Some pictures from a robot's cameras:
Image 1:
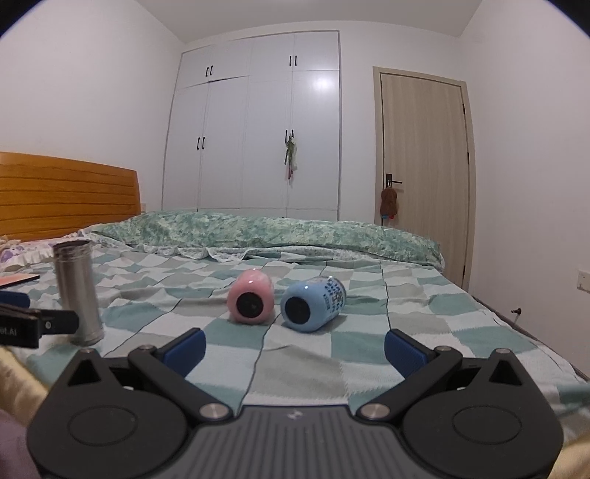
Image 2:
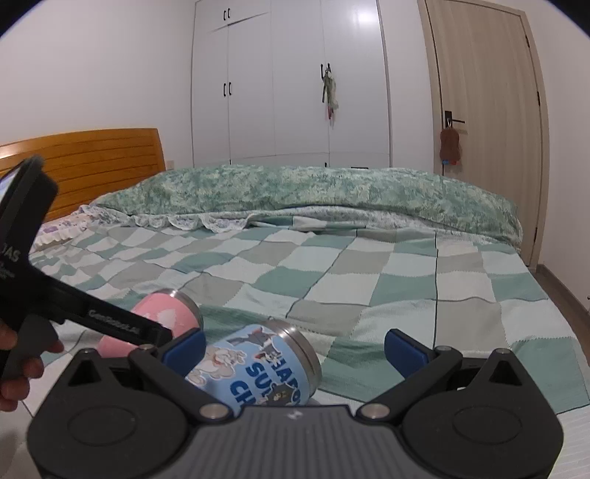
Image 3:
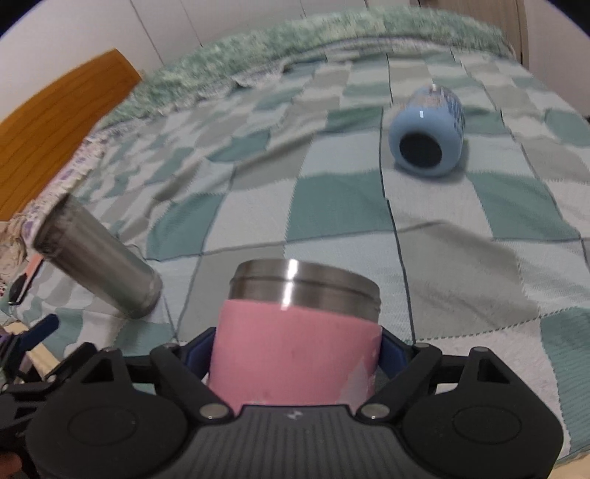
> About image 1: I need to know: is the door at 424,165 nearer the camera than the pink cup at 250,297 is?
No.
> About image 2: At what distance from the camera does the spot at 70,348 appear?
27 cm.
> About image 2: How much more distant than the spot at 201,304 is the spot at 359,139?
140 cm.
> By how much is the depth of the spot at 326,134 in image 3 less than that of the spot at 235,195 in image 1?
203 cm.
